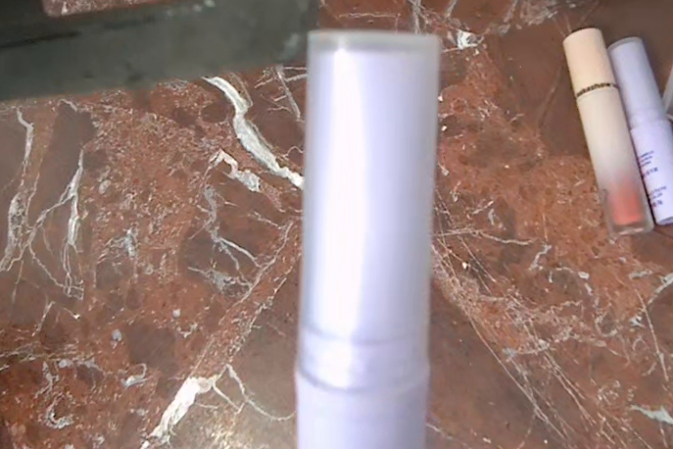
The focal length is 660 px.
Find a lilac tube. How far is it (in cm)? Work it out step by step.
Location: (371, 111)
Edges: (297, 364), (427, 369)
Size in pixels = sqrt((427 - 297)^2 + (369 - 364)^2) = 130 px
Actual size: about 1.7 cm
Distance = focal length * actual size / size in pixels = 660 * 1.7 / 130 = 8.6 cm
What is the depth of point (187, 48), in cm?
9.4
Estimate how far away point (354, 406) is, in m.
0.08
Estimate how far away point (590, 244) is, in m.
0.30
